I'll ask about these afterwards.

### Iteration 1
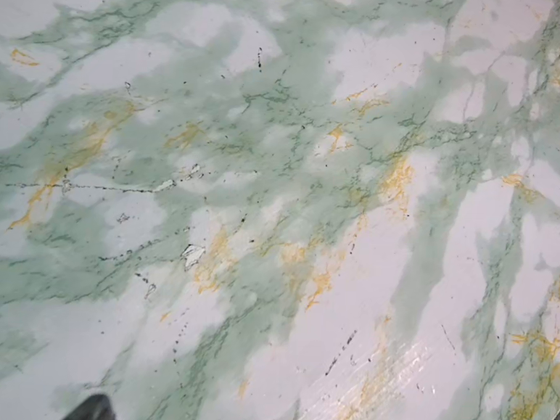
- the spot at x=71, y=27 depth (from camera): 0.257m.

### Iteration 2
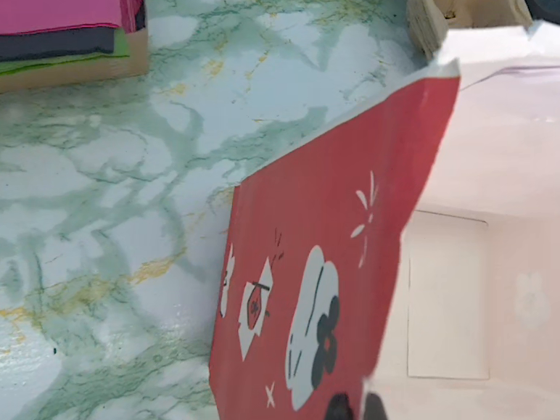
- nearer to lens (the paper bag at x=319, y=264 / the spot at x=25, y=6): The paper bag at x=319, y=264.
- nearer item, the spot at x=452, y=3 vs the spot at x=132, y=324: The spot at x=132, y=324.
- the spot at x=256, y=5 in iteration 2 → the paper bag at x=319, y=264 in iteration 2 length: 0.313m.

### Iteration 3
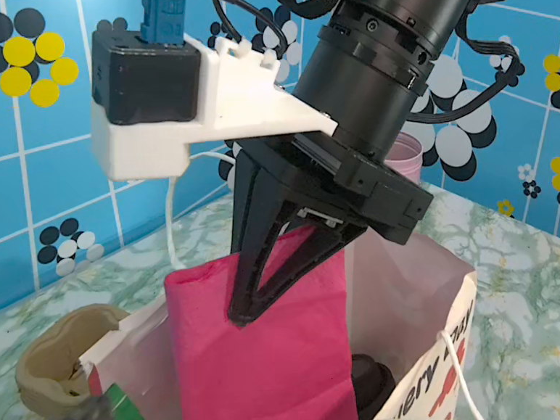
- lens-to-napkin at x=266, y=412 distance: 0.289m.
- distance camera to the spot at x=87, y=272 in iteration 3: 0.737m.
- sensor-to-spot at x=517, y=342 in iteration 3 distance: 0.592m.
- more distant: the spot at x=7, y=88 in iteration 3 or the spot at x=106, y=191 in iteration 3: The spot at x=106, y=191 in iteration 3.
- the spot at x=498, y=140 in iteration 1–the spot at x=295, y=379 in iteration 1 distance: 0.212m.
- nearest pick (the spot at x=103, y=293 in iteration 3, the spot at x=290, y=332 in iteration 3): The spot at x=290, y=332 in iteration 3.
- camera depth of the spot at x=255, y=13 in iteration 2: 0.387m.
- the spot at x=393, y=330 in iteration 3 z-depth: 0.393m.
